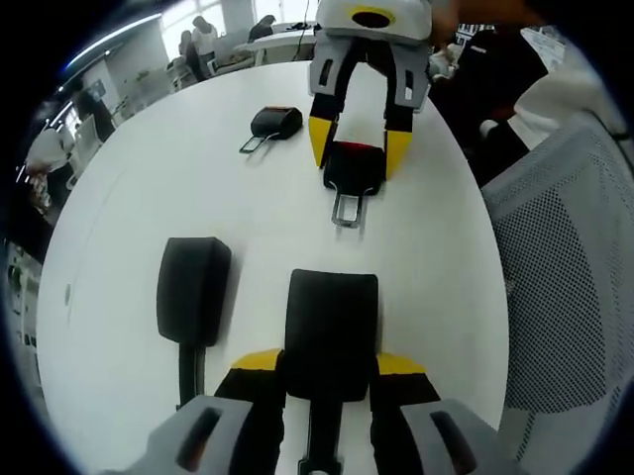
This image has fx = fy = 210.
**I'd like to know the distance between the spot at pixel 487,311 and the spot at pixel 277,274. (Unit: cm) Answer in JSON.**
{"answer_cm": 16.7}

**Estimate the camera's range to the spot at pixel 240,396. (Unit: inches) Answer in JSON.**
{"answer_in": 2.4}

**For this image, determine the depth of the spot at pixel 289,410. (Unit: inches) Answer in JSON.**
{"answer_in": 4.1}

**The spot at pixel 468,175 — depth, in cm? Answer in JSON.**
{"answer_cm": 18.6}

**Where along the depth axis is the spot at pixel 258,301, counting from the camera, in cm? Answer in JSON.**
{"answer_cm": 13.0}

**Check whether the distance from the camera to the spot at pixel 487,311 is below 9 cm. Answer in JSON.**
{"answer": false}

